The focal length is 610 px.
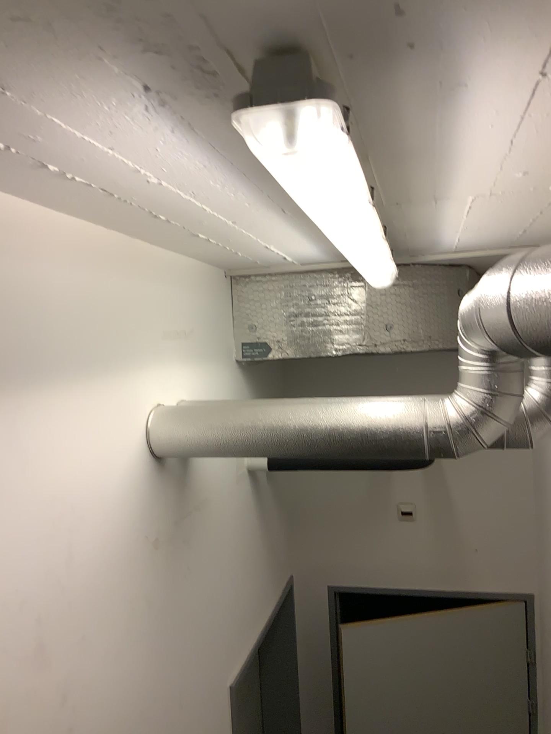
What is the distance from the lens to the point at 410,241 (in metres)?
1.87

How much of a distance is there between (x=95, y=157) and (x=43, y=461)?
59cm

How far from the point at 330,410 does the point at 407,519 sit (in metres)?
1.76

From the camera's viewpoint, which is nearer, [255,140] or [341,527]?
[255,140]

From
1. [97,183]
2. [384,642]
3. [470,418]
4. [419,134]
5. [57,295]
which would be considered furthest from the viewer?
[384,642]

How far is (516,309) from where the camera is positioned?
75cm

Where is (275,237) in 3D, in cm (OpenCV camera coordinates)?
(0, -34, 171)

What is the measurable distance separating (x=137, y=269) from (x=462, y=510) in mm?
2140

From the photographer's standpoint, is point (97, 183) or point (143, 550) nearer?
point (97, 183)

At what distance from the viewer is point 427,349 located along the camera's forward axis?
9.75 ft

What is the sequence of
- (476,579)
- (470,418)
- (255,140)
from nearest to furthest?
(255,140)
(470,418)
(476,579)

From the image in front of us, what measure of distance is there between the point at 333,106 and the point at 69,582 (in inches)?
41.3

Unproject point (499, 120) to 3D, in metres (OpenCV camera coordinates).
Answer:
(0.31, -0.33, 0.84)

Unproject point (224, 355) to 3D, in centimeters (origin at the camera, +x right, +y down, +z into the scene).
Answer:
(-19, -1, 228)

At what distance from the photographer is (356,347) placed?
2322 mm

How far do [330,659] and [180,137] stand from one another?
304cm

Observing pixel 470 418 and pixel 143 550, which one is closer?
pixel 470 418

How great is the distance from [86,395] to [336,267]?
110cm

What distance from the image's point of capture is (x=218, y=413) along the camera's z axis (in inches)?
63.1

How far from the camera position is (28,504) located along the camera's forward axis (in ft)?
3.70

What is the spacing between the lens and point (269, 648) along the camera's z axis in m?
3.08

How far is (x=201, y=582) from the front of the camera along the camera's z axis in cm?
196

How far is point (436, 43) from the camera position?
62 centimetres
